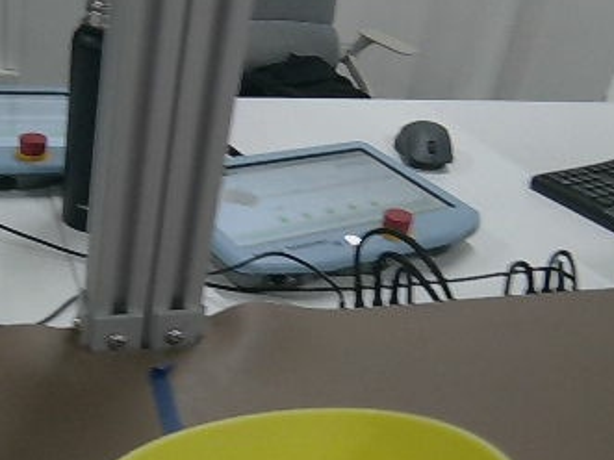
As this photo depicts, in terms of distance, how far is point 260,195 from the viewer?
2.753ft

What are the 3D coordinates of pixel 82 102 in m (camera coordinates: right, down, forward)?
(-0.194, -0.110, 0.739)

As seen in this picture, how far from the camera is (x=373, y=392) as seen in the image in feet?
1.552

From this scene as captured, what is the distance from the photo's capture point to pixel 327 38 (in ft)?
6.698

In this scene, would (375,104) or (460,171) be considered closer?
(460,171)

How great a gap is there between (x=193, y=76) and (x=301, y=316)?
0.597 ft

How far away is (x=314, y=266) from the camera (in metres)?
0.733

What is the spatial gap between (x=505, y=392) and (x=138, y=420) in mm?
211

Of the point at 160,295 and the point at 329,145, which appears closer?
the point at 160,295

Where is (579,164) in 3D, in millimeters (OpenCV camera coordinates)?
(344, -82, 1121)

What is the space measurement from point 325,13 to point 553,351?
1607mm

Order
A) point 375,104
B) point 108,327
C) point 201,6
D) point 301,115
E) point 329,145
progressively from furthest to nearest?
point 375,104 > point 301,115 > point 329,145 > point 108,327 > point 201,6

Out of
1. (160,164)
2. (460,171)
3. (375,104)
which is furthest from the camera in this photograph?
(375,104)

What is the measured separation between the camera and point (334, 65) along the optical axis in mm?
2059

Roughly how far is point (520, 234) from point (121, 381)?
0.572 meters

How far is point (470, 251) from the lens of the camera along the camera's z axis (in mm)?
858

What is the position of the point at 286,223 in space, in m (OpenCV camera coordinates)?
(-0.019, -0.006, 0.796)

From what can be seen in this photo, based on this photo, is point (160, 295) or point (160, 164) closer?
point (160, 164)

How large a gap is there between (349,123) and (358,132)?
2.8 cm

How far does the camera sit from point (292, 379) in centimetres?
47.0

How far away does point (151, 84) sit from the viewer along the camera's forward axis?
15.83 inches

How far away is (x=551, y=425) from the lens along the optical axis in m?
0.473

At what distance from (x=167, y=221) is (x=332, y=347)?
131 mm
